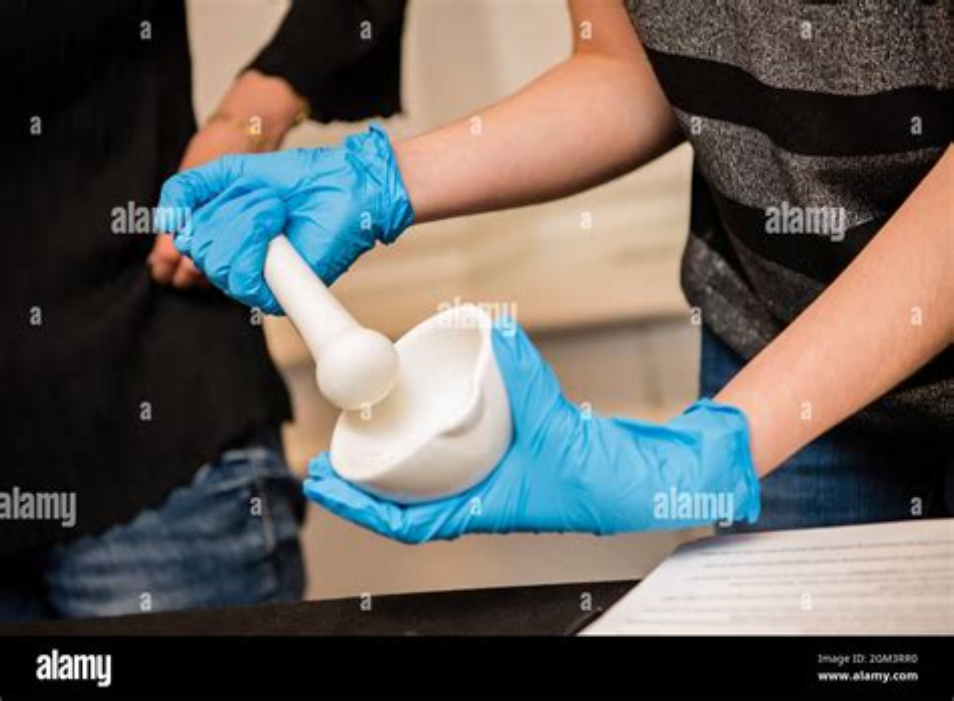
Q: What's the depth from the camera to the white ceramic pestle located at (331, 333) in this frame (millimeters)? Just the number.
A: 1021
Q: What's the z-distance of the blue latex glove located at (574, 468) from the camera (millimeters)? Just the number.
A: 1017
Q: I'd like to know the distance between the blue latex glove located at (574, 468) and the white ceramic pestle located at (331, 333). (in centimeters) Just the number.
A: 13.6
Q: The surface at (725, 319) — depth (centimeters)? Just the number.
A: 123.9
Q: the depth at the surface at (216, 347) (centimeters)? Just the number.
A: 133.2
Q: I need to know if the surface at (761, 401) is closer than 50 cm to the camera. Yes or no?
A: No.
